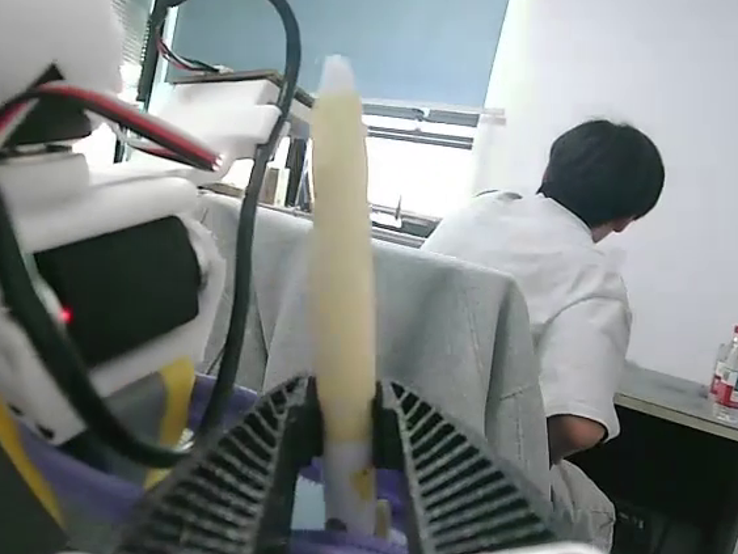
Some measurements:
Between the cream pen at pixel <342, 241> and point <378, 100>, the one that lies farther from the camera is point <378, 100>.
For point <341, 483> versus point <500, 514>, the deeper object is point <341, 483>.
The direct distance between the cream pen at pixel <342, 241> and point <319, 419> works out to 4.1 cm.
The camera is separated from point <674, 286> by 170.6 cm.
